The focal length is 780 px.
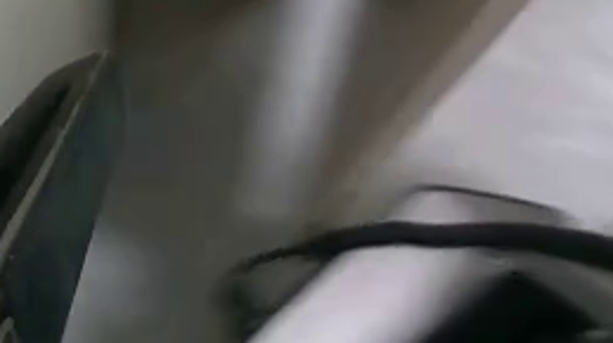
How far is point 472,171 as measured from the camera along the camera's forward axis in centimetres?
94.8

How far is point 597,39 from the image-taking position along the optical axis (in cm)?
105.8

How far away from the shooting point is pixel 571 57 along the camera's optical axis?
1.036 meters

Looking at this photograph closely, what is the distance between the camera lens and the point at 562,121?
3.302ft

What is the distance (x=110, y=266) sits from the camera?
2.706 feet

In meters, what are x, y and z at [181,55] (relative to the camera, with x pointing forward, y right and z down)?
(0.776, -0.124, -0.118)

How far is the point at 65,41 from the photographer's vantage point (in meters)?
0.556

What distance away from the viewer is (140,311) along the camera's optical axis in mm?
821

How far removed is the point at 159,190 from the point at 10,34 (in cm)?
37.7

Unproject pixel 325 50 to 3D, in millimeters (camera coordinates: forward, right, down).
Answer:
(944, 25, -151)

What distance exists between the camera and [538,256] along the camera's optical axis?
697 mm

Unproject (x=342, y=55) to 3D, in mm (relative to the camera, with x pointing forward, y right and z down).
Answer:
(947, 46, -145)

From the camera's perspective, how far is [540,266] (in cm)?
69.3

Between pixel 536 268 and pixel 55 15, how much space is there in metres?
0.453
